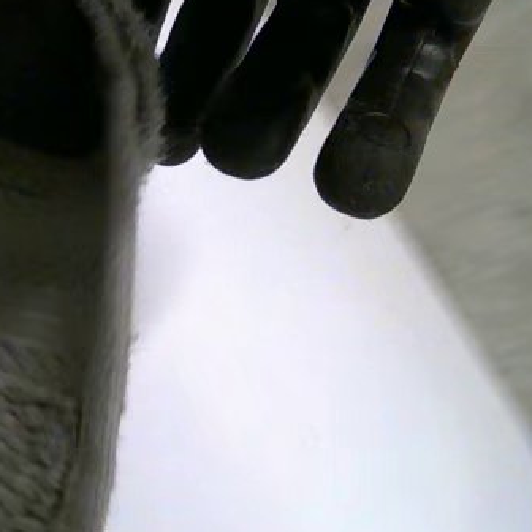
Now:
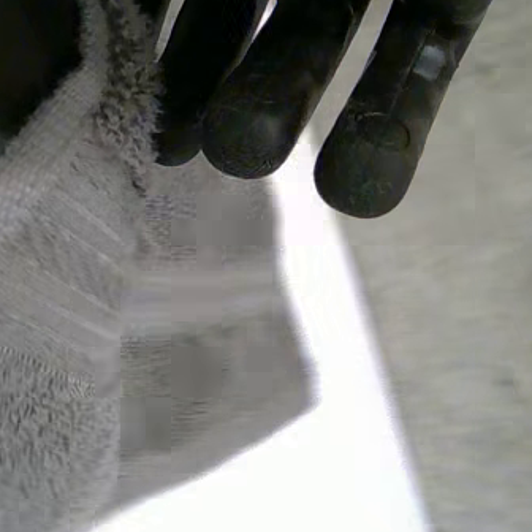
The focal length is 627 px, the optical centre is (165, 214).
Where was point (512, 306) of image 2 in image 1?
[512, 139]
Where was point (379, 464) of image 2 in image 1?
[424, 320]
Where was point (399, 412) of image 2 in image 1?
[432, 271]
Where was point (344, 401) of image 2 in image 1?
[375, 268]
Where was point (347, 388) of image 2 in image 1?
[375, 257]
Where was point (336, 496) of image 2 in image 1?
[390, 351]
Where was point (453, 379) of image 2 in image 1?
[474, 225]
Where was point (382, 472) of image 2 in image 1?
[429, 327]
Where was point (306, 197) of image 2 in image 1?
hidden
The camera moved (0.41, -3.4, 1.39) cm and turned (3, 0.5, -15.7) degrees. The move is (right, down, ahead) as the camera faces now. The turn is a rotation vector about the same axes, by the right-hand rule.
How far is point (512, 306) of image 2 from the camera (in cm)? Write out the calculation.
Same point in image 1: (512, 139)
Lens distortion: small
Without the rotation = (512, 139) rotated by (-3, -0.5, 15.7) degrees = (507, 267)
Shift in y = 267 - 306 = -39 px
Pixels from centre = 267 - 214 = 53 px
Depth = (focal length × move down - pixels from centre × move ahead) / shift = (627 × (-3.4) - 53 × 1.39) / (-39) = (-2131.8 - 73.67) / (-39) = -2205.47 / (-39) = 56.6 cm
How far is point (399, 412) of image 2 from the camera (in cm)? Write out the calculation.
Same point in image 1: (432, 271)
Lens distortion: small
Without the rotation = (432, 271) rotated by (-3, -0.5, 15.7) degrees = (398, 374)
Shift in y = 374 - 412 = -38 px
Pixels from centre = 374 - 214 = 160 px
Depth = (focal length × move down - pixels from centre × move ahead) / shift = (627 × (-3.4) - 160 × 1.39) / (-38) = (-2131.8 - 222.4) / (-38) = -2354.2 / (-38) = 62.0 cm
